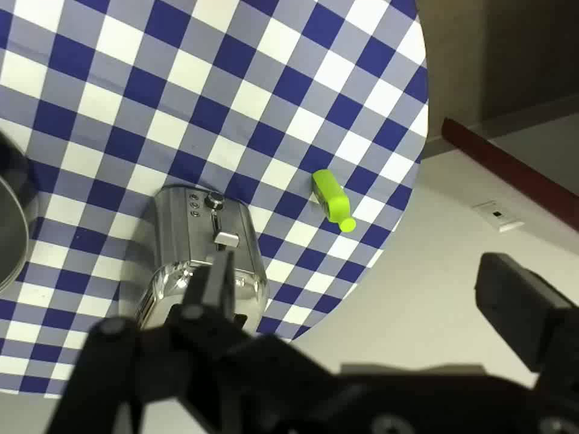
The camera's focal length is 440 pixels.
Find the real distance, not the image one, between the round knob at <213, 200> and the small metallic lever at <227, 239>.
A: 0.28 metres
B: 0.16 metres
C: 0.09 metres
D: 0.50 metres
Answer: C
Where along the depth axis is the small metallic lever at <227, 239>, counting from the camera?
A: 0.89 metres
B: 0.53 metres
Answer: B
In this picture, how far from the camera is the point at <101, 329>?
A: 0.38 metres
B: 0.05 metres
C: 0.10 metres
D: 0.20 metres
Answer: C
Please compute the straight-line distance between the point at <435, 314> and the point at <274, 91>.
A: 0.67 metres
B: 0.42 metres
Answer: A
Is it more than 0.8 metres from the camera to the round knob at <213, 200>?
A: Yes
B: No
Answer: B
